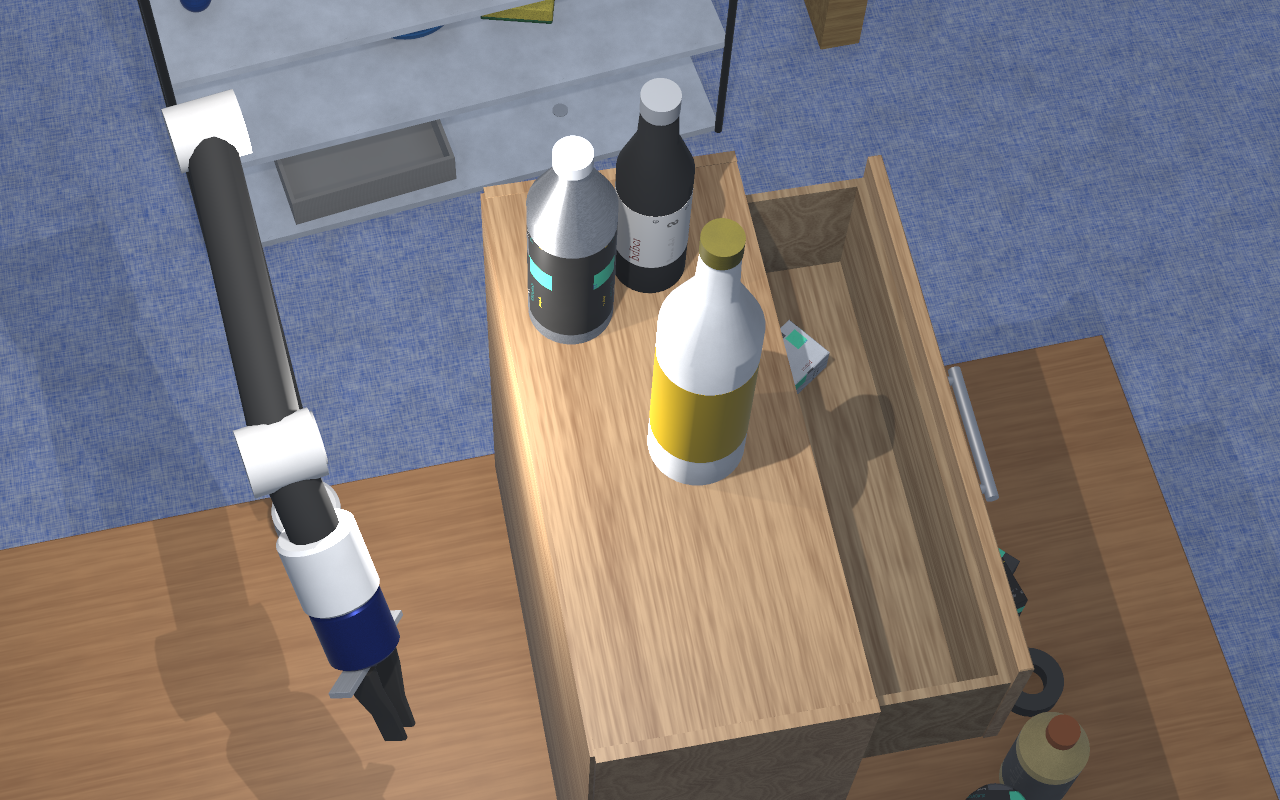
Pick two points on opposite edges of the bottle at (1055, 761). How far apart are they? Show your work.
Physical span ≈ 6.5 cm
Edge pixels: (1016, 738), (1077, 775)
Span in the image = sqrt((1077 - 1016)^2 + (775 - 738)^2) = 71 px
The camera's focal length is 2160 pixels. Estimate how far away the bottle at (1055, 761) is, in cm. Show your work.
Distance from the camera = focal length * physical span / span in the image = 2160 * 6.5 / 71 = 197.7 cm
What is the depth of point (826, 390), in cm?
189.9
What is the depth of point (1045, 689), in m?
2.132
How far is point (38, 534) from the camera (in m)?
3.020
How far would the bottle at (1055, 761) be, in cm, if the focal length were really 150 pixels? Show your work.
Distance from the camera = focal length * physical span / span in the image = 150 * 6.5 / 71 = 13.7 cm
